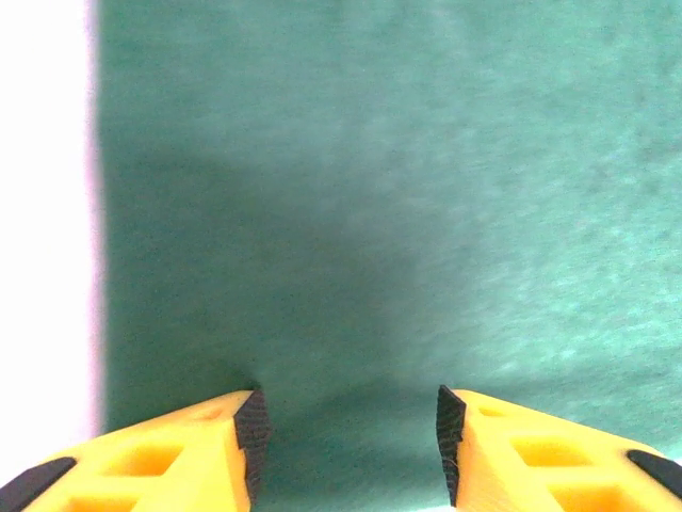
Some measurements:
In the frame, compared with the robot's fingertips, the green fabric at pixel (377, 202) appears higher.
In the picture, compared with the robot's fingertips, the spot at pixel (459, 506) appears lower.
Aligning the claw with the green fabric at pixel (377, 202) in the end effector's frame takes 7 millimetres to the right and 40 millimetres up.
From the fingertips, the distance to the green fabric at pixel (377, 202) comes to 49 millimetres.
